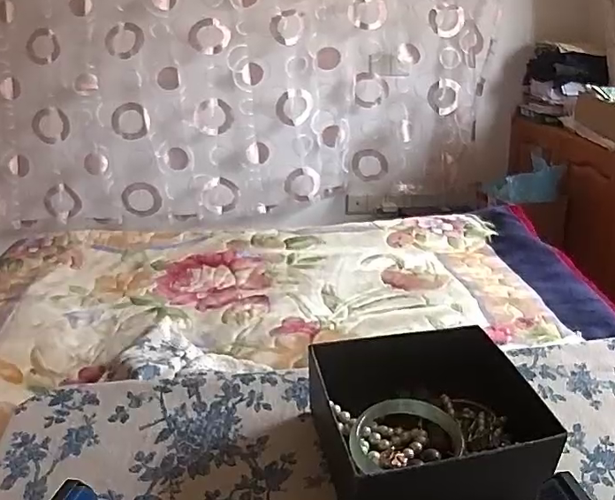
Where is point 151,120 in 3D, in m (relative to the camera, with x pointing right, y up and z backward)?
(-0.600, 0.514, -2.020)

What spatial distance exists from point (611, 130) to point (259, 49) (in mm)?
1323

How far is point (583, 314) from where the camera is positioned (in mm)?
1058

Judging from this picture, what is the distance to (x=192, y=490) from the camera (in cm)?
30.8

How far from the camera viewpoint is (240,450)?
1.126 feet

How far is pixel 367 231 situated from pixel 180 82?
102.5 cm

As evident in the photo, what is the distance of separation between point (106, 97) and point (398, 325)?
1518mm

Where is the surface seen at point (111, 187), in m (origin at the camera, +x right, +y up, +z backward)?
(-0.781, 0.266, -2.084)

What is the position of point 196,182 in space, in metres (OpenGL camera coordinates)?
(-0.441, 0.276, -2.141)

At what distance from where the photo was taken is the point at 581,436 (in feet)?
1.111

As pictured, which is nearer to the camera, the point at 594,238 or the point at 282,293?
the point at 282,293

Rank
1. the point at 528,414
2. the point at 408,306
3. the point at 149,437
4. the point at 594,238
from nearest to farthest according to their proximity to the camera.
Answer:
the point at 528,414 → the point at 149,437 → the point at 408,306 → the point at 594,238

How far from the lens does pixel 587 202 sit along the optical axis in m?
1.812

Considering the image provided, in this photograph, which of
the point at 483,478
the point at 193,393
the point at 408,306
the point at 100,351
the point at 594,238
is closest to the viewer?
the point at 483,478

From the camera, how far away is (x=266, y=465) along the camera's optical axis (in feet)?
1.080

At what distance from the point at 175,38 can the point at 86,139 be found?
519 millimetres

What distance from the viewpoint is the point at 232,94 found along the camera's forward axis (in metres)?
2.046

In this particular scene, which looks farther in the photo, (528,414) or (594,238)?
(594,238)

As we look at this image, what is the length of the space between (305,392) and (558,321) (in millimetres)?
829

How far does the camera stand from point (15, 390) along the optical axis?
0.780 meters

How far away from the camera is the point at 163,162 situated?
208.8 centimetres

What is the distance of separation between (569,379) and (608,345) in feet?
0.266

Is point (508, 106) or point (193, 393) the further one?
point (508, 106)
